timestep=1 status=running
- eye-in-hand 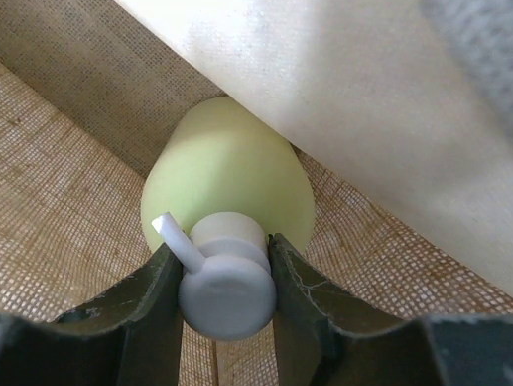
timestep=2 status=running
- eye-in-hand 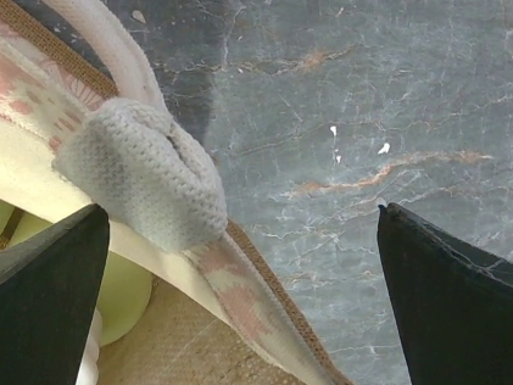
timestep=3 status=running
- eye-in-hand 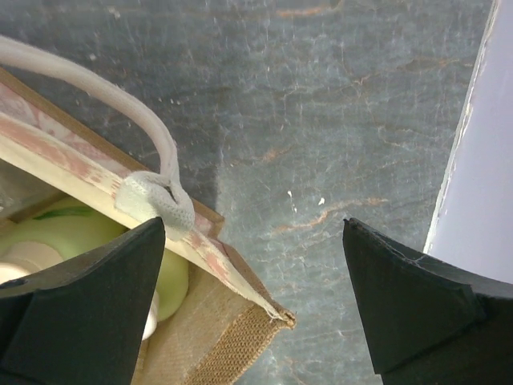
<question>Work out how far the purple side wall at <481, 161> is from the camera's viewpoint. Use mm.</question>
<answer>452</answer>
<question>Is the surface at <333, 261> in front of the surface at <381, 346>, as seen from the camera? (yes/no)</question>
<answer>No.</answer>
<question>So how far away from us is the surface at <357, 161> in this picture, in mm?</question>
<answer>426</answer>
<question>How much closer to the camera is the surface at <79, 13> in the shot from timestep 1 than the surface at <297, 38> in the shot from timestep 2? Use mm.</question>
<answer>97</answer>
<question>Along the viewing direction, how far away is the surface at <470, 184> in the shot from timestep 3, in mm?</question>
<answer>463</answer>
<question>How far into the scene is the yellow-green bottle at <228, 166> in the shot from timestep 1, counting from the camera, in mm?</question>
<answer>148</answer>
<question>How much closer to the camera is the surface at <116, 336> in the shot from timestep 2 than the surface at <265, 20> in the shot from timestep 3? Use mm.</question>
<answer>112</answer>
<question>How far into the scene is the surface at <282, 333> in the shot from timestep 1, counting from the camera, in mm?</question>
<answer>108</answer>
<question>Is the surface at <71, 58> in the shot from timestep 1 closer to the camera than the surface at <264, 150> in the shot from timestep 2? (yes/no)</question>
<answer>Yes.</answer>
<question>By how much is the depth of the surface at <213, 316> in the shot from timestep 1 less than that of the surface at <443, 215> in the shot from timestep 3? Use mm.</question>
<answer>361</answer>
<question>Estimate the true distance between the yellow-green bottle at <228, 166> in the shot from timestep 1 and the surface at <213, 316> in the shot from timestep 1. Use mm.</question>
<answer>58</answer>
